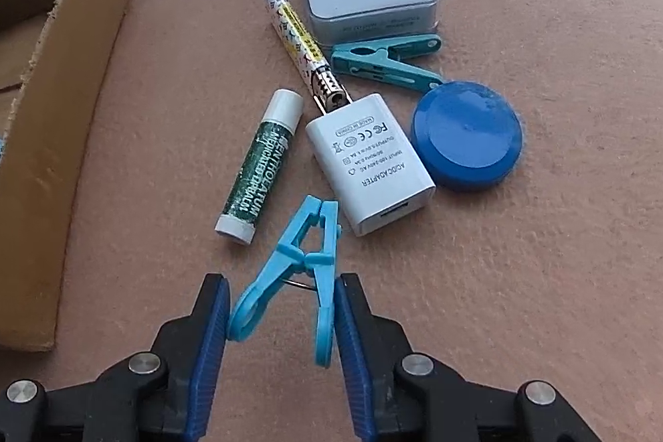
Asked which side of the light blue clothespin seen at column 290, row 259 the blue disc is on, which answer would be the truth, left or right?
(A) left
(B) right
B
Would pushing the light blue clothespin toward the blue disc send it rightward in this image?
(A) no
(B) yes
B
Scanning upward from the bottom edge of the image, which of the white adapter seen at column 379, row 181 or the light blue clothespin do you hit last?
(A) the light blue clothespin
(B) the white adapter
B
